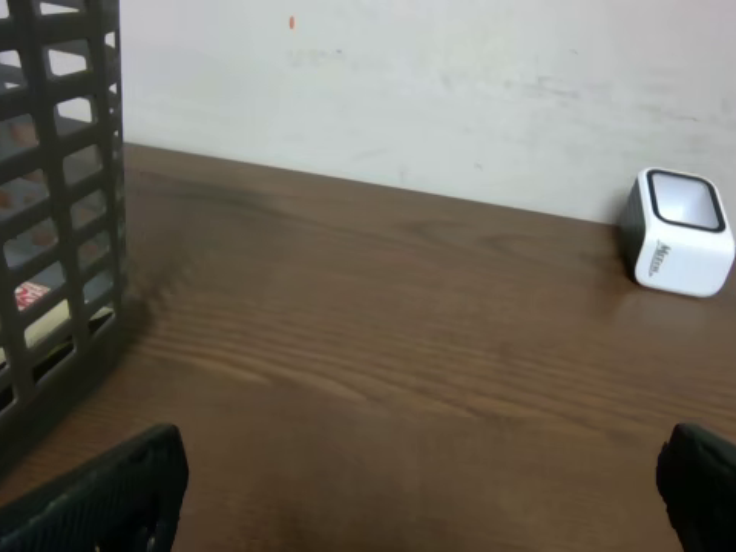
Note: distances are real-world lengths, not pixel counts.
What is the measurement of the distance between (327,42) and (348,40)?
24mm

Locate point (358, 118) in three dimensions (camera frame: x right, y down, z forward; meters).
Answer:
(-0.010, -0.180, 0.576)

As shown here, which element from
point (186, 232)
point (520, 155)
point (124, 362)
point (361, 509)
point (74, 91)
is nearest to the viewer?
point (74, 91)

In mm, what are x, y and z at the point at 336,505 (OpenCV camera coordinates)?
(-16, 119, 260)

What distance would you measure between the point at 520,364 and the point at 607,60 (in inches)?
13.33

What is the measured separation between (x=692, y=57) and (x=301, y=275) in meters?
0.444

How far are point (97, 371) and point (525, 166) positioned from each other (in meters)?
0.458

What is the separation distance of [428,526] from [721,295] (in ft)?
1.309

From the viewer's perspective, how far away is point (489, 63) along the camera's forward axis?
0.512 meters

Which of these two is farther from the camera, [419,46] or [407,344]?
[419,46]

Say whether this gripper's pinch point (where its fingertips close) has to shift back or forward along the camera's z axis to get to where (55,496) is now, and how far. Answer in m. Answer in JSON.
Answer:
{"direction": "back", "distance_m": 0.025}

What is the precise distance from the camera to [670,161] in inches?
20.64

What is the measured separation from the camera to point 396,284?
435 mm

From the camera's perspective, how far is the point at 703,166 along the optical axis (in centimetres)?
52.2

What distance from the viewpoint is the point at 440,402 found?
12.73 inches

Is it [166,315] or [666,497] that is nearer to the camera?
[666,497]

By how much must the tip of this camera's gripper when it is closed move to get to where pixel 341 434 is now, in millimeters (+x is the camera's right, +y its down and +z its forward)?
(-24, 60, 203)

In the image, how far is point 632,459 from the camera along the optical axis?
293mm

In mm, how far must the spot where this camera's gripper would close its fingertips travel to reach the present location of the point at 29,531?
58

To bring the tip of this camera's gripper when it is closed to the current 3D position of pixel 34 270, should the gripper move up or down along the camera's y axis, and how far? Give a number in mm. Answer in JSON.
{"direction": "up", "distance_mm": 36}

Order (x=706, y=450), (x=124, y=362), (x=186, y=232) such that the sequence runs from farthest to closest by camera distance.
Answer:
(x=186, y=232), (x=124, y=362), (x=706, y=450)

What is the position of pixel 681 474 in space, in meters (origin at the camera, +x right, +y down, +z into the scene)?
(0.057, 0.036, 0.084)

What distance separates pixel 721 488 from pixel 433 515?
8.18 inches

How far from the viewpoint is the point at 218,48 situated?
0.568m

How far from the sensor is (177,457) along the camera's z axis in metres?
0.096

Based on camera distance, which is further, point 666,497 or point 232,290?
point 232,290

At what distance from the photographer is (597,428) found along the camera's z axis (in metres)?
0.312
